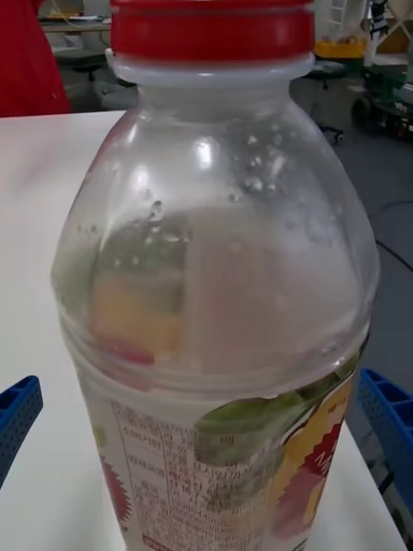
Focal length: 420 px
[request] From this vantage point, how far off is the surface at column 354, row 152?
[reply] approximately 2769 mm
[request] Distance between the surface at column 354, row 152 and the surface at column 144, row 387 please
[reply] approximately 2990 mm
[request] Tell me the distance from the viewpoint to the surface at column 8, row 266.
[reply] approximately 345 mm
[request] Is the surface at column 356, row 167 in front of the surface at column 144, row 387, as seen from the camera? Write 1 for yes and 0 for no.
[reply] 0
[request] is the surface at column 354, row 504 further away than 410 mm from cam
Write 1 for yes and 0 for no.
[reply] 0
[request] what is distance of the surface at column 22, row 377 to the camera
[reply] approximately 251 mm
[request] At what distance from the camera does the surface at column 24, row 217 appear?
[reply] approximately 412 mm
